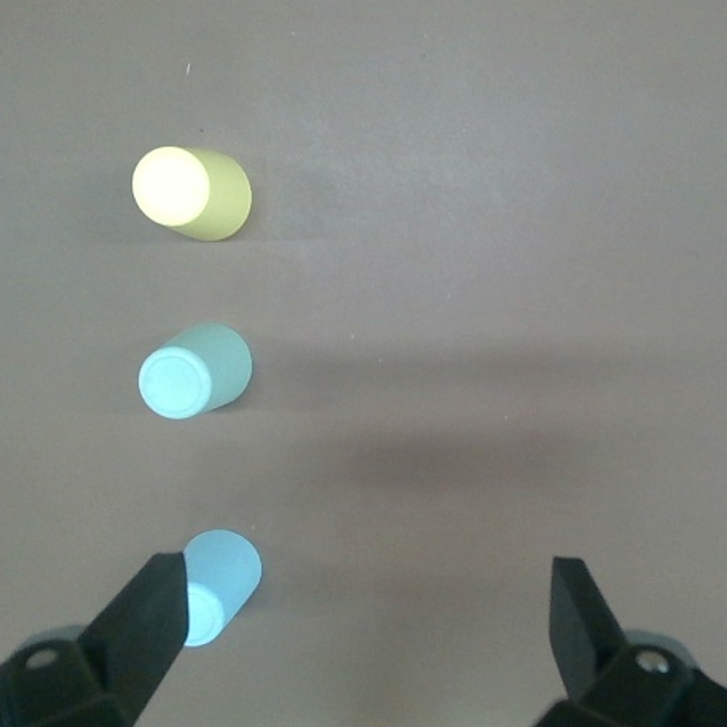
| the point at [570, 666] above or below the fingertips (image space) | Below |
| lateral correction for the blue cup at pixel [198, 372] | Left 151mm |
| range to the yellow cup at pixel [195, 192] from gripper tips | 362mm |
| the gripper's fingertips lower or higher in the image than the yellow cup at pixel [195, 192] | Lower |
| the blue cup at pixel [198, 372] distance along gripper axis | 305mm |
